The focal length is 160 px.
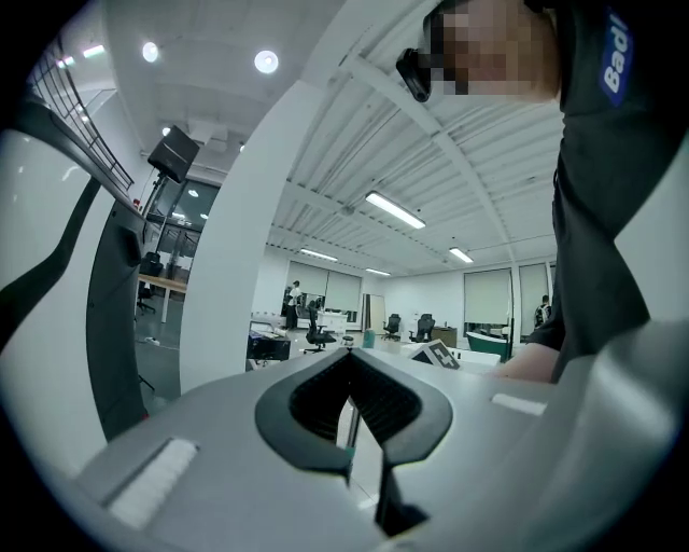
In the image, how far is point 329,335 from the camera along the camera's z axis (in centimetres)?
313.3

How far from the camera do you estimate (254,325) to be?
4.874ft

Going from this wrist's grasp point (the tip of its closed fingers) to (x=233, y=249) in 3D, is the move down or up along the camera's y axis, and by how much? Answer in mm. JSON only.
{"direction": "up", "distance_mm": 125}

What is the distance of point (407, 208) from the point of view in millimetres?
2629

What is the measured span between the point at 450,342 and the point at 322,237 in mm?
4850

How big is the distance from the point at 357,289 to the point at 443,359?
5423mm

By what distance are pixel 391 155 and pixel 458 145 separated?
773 mm

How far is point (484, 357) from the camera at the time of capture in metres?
1.670

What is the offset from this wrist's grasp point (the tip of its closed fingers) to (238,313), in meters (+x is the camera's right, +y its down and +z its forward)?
(-0.389, 0.101, 0.388)

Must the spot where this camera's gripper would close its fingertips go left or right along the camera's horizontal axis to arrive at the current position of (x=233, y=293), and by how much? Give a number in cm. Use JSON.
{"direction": "left", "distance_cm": 40.7}

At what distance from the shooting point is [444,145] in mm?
1178

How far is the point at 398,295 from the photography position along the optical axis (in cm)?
549.7

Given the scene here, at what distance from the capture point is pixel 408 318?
5101 millimetres

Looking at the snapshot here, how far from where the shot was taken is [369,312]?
222.63 inches

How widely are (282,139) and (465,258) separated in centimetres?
427.6

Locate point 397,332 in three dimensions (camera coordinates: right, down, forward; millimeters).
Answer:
(1779, 2197, 5267)

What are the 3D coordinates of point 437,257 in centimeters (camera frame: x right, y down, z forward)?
(256.0, -34.8, 419.1)

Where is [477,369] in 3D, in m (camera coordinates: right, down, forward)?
(1.624, 1.241, 1.490)

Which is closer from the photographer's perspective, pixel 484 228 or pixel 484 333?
pixel 484 228

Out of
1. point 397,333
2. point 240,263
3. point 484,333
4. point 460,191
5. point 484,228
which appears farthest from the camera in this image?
point 397,333

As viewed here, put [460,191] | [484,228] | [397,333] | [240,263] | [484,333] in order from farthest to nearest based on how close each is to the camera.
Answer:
1. [397,333]
2. [484,333]
3. [484,228]
4. [460,191]
5. [240,263]

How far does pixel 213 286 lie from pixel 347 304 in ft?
16.746

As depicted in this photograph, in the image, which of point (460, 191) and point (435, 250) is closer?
point (460, 191)

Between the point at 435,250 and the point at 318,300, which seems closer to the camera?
the point at 435,250

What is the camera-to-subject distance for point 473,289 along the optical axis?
4096mm

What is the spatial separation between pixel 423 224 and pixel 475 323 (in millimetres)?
3797

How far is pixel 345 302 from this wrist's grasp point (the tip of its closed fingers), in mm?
5399
